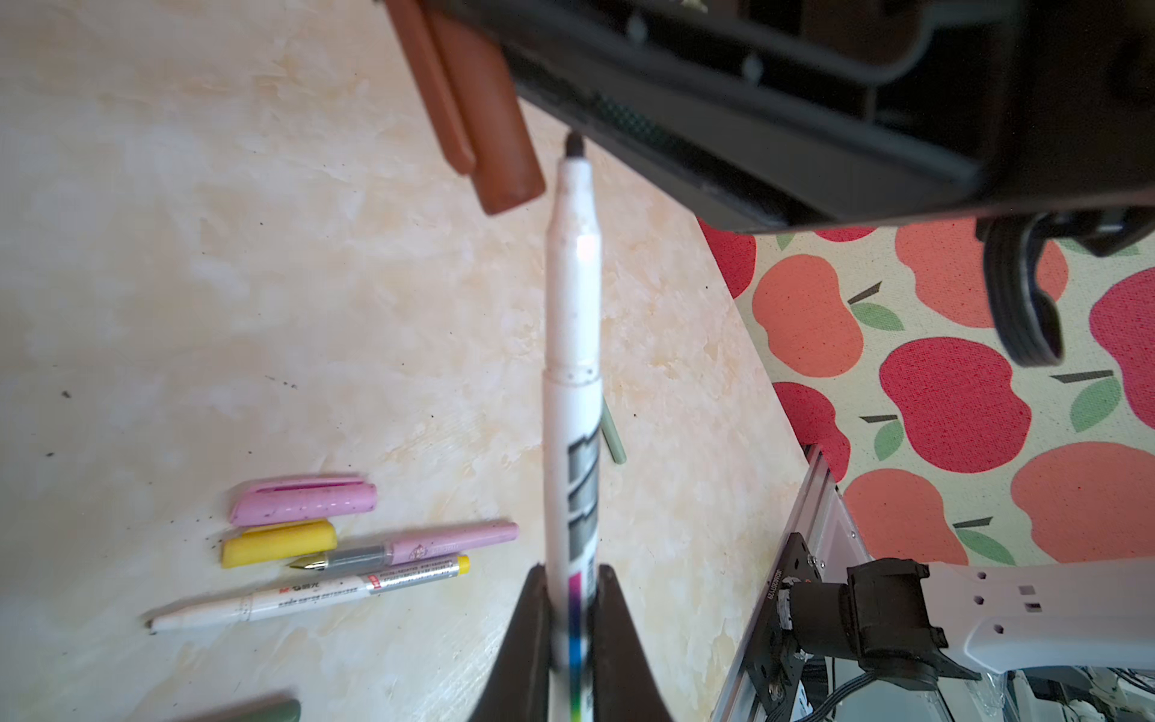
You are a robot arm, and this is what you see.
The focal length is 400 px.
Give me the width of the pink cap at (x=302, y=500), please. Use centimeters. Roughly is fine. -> 2 cm
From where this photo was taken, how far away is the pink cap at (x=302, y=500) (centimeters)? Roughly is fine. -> 19 cm
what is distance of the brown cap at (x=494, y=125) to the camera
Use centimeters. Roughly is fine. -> 6 cm
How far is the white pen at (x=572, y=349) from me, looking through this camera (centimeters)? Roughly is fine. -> 6 cm
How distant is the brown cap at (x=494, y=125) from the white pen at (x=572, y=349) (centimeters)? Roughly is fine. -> 3 cm
